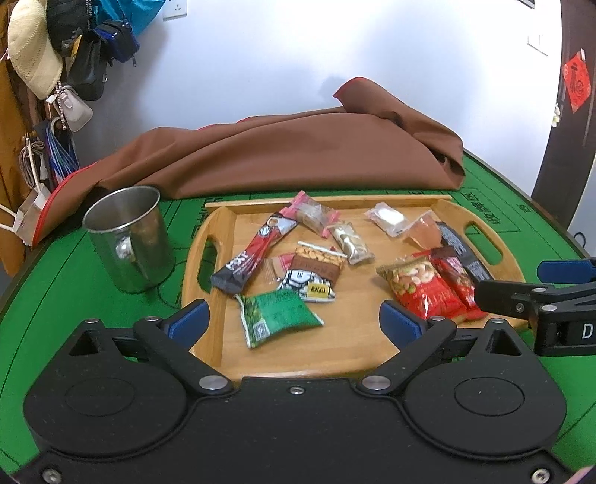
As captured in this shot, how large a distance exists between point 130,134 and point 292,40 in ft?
2.197

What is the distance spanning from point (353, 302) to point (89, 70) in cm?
76.3

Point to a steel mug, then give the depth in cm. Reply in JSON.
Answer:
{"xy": [128, 238], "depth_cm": 21.9}

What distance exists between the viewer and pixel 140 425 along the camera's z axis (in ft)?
0.131

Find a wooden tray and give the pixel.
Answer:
[350,357]

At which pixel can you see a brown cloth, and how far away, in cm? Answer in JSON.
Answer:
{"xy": [283, 152], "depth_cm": 46.6}

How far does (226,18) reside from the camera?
2.194ft

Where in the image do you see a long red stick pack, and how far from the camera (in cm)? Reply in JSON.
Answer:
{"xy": [256, 252], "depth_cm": 29.1}

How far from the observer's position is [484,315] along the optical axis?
223 millimetres

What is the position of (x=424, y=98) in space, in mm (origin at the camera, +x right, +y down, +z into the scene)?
(469, -504, 860)

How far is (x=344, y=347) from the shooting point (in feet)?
0.708

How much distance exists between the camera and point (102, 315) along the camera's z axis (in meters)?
0.239

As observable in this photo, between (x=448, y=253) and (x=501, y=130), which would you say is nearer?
(x=448, y=253)

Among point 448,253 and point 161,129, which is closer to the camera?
point 448,253

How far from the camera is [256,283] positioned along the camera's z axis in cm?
27.5

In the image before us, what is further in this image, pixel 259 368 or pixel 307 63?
pixel 307 63

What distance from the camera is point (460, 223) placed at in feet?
1.120

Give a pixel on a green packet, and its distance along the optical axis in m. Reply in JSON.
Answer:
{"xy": [278, 316], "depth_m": 0.219}

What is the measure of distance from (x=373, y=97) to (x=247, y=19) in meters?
0.496

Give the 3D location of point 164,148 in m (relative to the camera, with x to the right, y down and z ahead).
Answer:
(-0.214, -0.141, 0.401)

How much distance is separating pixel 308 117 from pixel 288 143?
0.080m

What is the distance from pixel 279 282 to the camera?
27.2 centimetres

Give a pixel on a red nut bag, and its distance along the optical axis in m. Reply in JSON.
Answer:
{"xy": [417, 287], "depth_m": 0.224}
